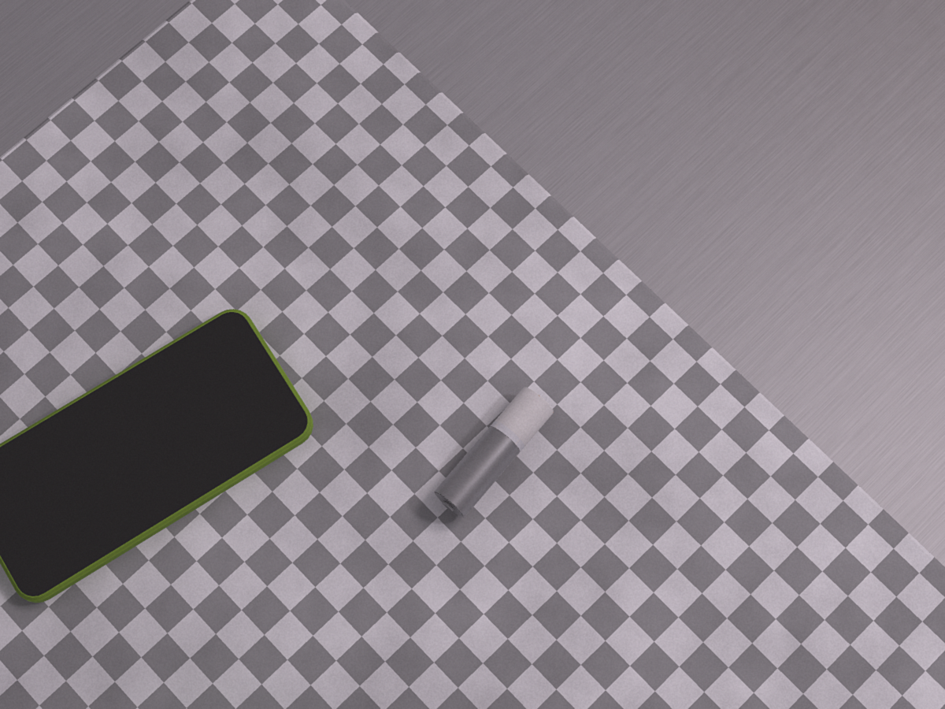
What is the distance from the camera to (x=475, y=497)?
738 mm

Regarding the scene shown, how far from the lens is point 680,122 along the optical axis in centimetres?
169.2

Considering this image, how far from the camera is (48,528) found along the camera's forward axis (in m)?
0.74

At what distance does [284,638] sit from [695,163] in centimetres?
104.7

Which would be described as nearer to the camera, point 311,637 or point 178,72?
point 311,637

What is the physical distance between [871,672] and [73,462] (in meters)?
0.38

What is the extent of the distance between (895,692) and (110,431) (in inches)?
14.84

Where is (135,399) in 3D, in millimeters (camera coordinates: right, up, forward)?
(-158, -21, 760)

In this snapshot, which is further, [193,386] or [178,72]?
[178,72]

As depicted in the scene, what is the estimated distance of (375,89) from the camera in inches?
32.06

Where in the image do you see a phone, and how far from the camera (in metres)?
(142, 453), 0.752 metres

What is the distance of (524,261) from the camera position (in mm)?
786

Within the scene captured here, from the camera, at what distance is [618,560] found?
74.3 cm

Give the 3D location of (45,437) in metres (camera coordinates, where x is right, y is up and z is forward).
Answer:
(-0.199, -0.039, 0.755)

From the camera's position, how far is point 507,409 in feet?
2.46

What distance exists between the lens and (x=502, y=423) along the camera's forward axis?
2.445ft

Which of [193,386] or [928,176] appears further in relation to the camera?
[928,176]

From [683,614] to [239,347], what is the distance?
241 mm
